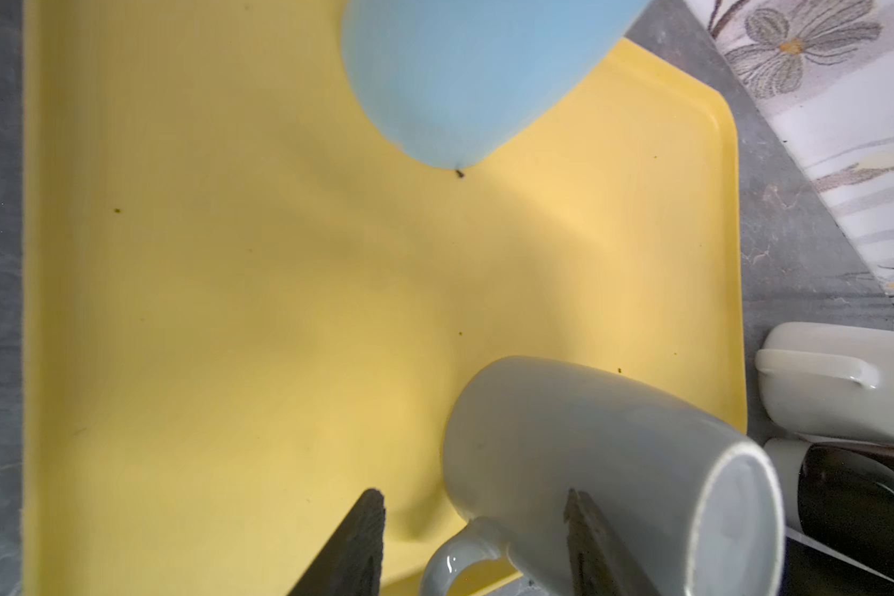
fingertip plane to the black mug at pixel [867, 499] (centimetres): 10.6
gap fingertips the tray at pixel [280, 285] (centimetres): 9.8
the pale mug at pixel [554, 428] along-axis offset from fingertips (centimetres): 2.5
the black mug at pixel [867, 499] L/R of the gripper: right
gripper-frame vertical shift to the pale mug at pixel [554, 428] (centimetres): 0.2 up
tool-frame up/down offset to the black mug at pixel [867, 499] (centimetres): 14.6 down
